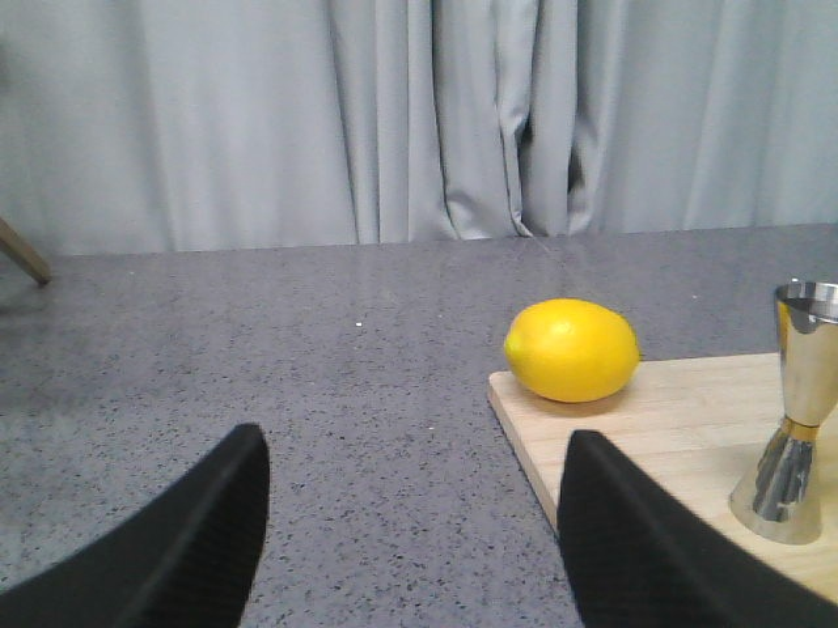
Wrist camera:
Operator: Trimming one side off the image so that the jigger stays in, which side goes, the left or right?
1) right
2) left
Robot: 2)
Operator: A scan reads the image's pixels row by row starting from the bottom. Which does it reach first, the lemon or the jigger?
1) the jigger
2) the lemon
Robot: 1)
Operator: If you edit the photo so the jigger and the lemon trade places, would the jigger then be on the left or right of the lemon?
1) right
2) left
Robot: 2)
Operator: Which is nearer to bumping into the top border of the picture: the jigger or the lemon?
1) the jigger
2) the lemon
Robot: 2)
